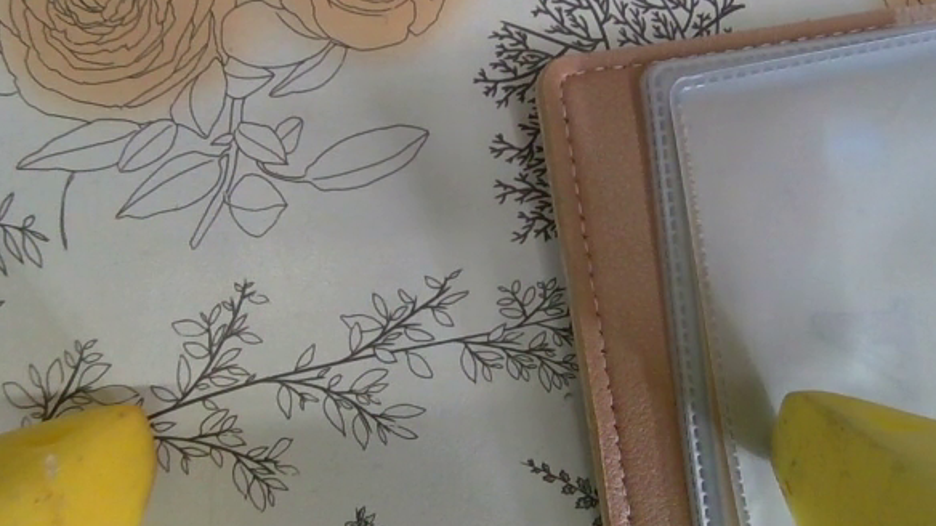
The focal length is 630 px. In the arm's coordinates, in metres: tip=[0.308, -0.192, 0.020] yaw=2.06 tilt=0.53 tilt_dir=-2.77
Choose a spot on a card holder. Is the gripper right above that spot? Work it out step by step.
Card holder: at (597, 137)
Spot straight below the gripper: (460, 419)
Error right in the picture: about 0.020 m
Error up in the picture: about 0.044 m
Picture right, in the arm's axes = (cos(yaw), sin(yaw)) = (cos(2.06), sin(2.06)) = (-0.470, 0.883)
Picture up, in the arm's axes = (-sin(yaw), cos(yaw)) = (-0.883, -0.470)
Move = error right * picture right + error up * picture up = 0.020 * (-0.470, 0.883) + 0.044 * (-0.883, -0.470) = (-0.048, -0.003) m
Goal = tip + move = (0.308, -0.192) + (-0.048, -0.003) = (0.260, -0.195) m
Length of the move = sqrt((-0.048)^2 + (-0.003)^2) = 0.048 m
Lined up (within 0.02 m)? 0.048 >= 0.02, so no
